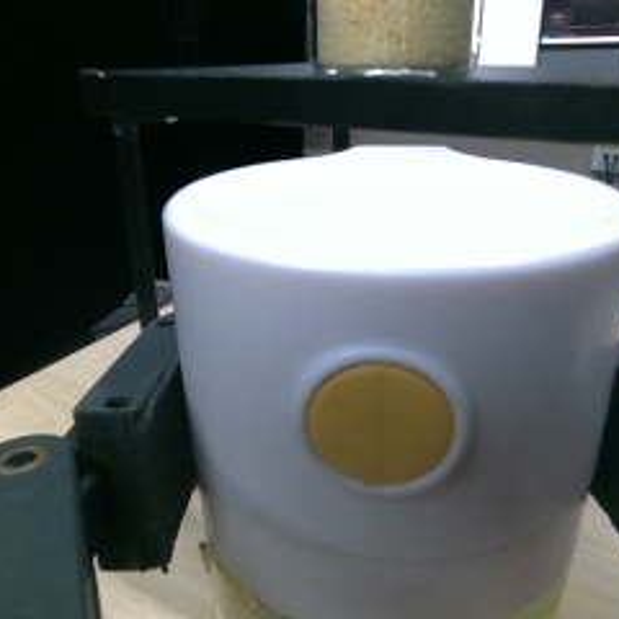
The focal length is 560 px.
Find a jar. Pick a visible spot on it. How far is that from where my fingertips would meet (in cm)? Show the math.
Where the fingertips would meet: at (375, 339), depth ≈ 11.2 cm
Jar: at (375, 37), depth ≈ 17.2 cm
Ahead = object depth - fingertip depth = 17.2 - 11.2 = 6.0 cm
Right of the fingertips ≈ 0.5 cm
Down from the fingertips ≈ -9.0 cm
Total distance = √(ahead² + right² + down²) = √(6.0² + 0.5² + (-9.0)²) = 10.8 cm
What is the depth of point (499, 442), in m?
0.061
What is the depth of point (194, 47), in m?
1.411
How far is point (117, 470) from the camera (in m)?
0.070
